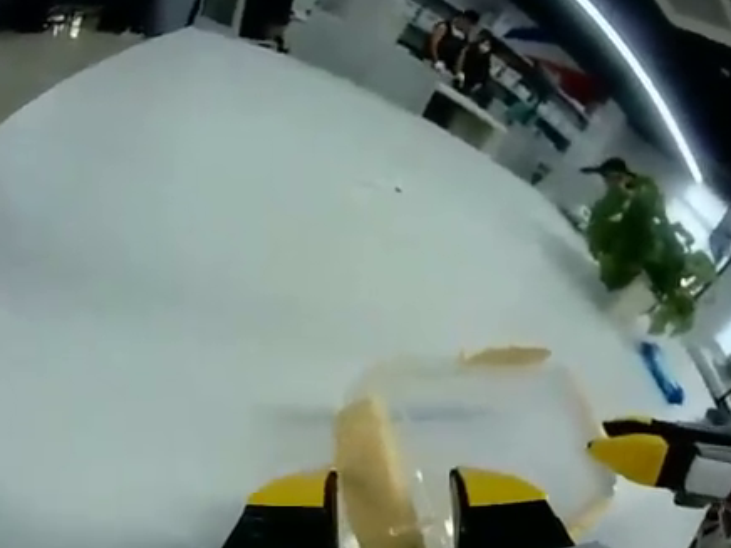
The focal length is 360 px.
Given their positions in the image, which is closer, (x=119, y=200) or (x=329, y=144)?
(x=119, y=200)

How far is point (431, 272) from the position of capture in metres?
0.37

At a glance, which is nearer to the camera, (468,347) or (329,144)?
(468,347)

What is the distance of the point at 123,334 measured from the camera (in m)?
0.17

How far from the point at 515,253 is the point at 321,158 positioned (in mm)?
348

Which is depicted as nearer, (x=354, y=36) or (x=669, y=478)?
(x=669, y=478)

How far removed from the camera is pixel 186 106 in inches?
15.08

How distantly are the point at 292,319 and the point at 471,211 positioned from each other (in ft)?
1.43

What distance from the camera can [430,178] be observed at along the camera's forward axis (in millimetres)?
597

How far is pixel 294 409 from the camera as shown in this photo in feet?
0.62

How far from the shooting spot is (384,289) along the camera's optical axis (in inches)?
12.24

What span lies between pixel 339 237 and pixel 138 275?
18.5 cm

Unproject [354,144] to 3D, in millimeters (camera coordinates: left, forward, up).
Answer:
(19, 530, 201)

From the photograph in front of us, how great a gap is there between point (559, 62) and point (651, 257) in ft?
13.85

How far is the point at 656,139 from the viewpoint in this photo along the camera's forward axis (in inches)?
140.17

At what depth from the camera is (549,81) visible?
282.2 cm

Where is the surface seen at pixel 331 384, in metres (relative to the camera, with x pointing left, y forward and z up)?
(0.022, 0.215, -0.069)
